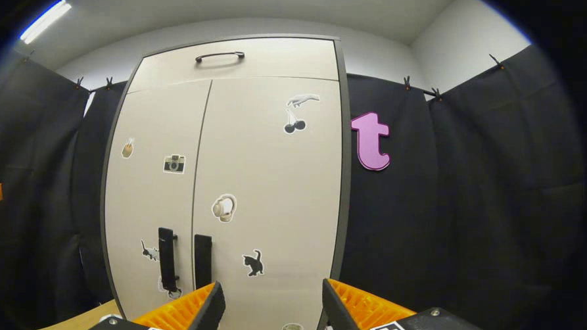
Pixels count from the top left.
### What's the range from the camera to the point at (391,248), in centimetres? Roughly is fine. Spell it out.
Seventy-four centimetres.

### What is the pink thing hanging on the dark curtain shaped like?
A lowercase letter t

### 20 centimetres: is the point at (140,62) farther than that from the camera? (yes/no)
Yes.

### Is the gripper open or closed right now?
The gripper is open.

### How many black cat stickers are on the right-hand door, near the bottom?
Just one

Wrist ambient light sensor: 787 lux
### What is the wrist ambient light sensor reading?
787 lux

### Find out if the shoe cabinet near (267,219) is farther than 74 centimetres from the camera
(yes/no)
No.

